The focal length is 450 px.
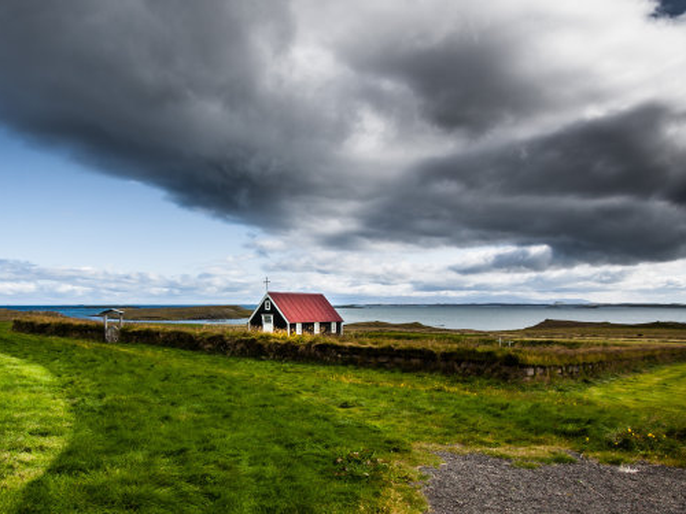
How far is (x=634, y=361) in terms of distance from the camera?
30371 mm

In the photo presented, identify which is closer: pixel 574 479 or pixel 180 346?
pixel 574 479

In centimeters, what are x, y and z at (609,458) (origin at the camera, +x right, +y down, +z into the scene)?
(597, 453, 997)

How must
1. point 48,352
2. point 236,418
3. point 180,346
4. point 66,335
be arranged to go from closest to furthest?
point 236,418, point 48,352, point 180,346, point 66,335

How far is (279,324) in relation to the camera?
4577 centimetres

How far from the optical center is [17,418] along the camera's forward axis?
389 inches

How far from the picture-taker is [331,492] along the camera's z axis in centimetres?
747

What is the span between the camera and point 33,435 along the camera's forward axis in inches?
360

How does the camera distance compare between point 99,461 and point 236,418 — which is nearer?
point 99,461

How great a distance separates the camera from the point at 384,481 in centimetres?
811

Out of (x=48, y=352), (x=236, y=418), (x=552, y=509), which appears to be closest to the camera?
(x=552, y=509)

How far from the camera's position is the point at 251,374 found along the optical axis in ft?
70.5

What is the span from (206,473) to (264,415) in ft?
14.8

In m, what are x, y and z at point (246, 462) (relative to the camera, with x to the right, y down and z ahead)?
(-1.85, 3.95, 8.66)

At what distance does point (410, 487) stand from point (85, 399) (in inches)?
376

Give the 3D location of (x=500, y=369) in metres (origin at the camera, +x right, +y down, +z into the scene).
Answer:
(7.71, 5.55, 21.96)

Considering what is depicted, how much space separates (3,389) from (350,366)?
1775 cm

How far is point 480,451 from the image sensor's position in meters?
10.5

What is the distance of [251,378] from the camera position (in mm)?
19349

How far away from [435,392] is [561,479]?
9415mm

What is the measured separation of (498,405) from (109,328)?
35600 millimetres

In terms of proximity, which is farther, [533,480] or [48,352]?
[48,352]

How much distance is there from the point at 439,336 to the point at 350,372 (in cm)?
2924
